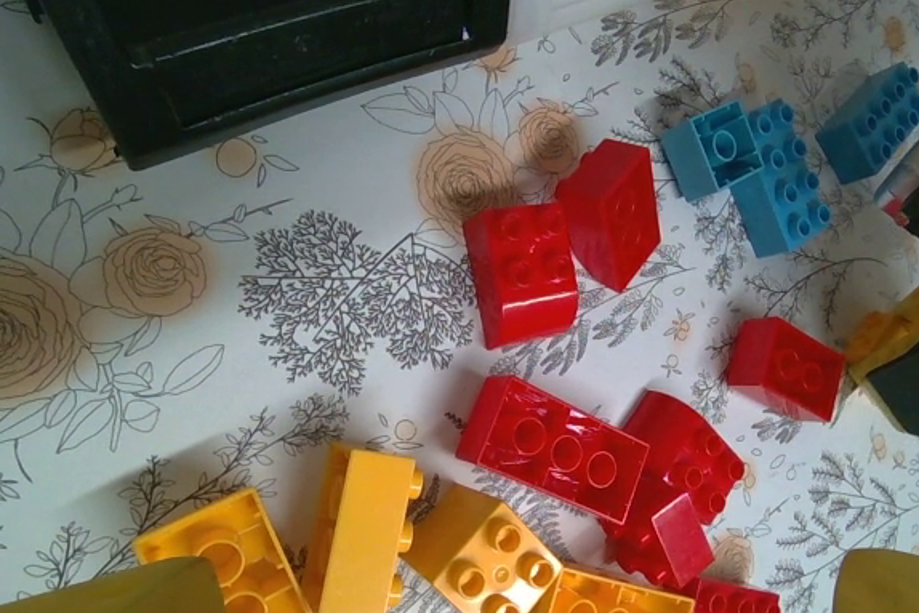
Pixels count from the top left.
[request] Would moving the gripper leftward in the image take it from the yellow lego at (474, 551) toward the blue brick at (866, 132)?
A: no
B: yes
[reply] A: no
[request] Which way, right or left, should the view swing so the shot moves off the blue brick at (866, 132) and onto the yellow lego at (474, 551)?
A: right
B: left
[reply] B: left
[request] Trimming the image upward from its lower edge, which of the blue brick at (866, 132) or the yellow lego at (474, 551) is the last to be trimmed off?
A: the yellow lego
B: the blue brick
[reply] B: the blue brick
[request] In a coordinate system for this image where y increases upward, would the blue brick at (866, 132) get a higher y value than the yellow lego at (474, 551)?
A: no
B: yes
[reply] B: yes
